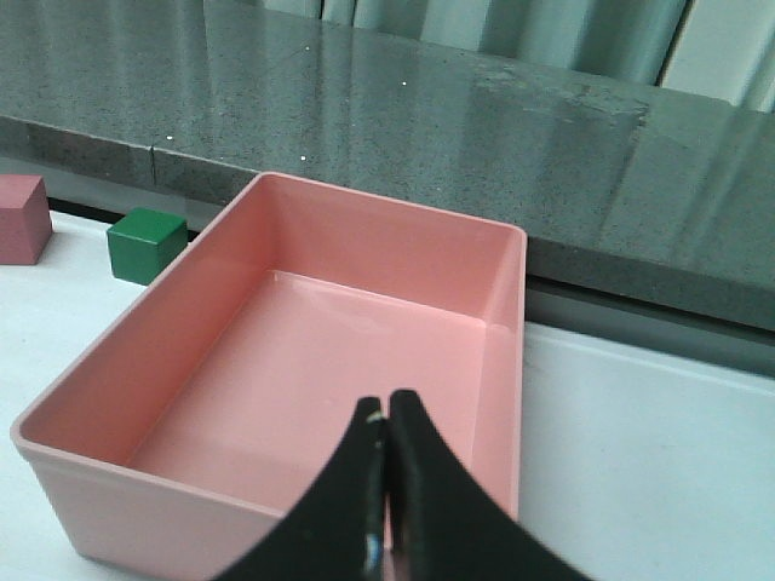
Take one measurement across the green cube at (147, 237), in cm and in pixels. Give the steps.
True size ≈ 7.2 cm
Edge pixels: (113, 272), (170, 215)
Size in pixels = √((170 − 113)² + (272 − 215)²) = 81 px
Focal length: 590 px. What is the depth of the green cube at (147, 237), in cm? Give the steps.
Distance = focal length × true size / size in pixels = 590 × 7.2 / 81 = 52.4 cm
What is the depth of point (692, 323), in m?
0.534
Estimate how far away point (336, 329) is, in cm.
51.3
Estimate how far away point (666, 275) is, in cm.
50.5
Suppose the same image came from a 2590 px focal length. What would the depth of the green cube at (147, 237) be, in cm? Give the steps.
Distance = focal length × true size / size in pixels = 2590 × 7.2 / 81 = 230.2 cm
